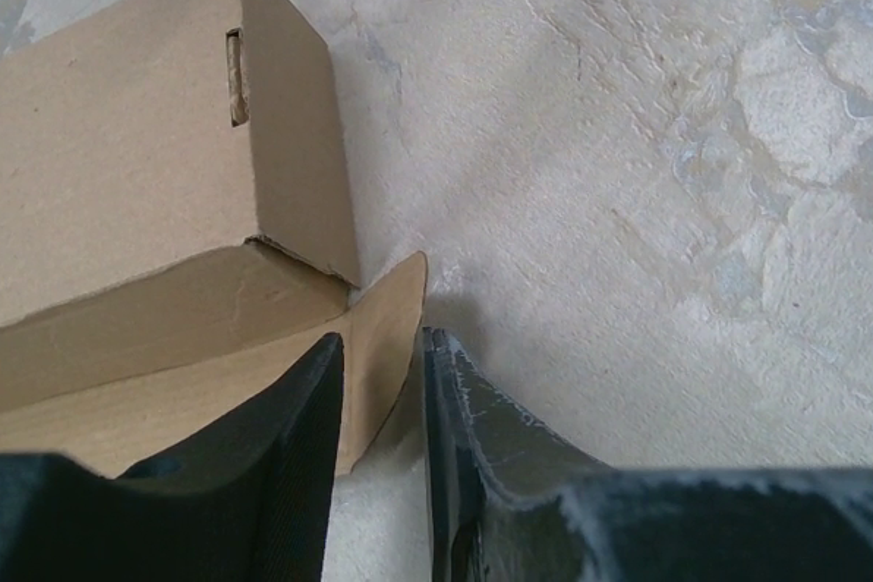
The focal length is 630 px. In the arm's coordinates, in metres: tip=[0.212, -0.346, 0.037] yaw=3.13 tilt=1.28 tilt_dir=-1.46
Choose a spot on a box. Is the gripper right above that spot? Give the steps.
Box: at (75, 255)
Going straight down, the gripper lands at: (405, 346)
Error right in the image ≈ -0.073 m
Error up in the image ≈ 0.019 m
Image right, in the arm's axes = (cos(yaw), sin(yaw)) = (cos(3.13), sin(3.13)) = (-1.000, 0.012)
Image up, in the arm's axes = (-sin(yaw), cos(yaw)) = (-0.012, -1.000)
Move = error right * image right + error up * image up = -0.073 * (-1.000, 0.012) + 0.019 * (-0.012, -1.000) = (0.073, -0.020) m
New position = tip + move = (0.212, -0.346) + (0.073, -0.020) = (0.285, -0.366) m
Length of the move = sqrt(0.073^2 + (-0.020)^2) = 0.076 m
Lined up (within 0.02 m)? 0.076 >= 0.02, so no
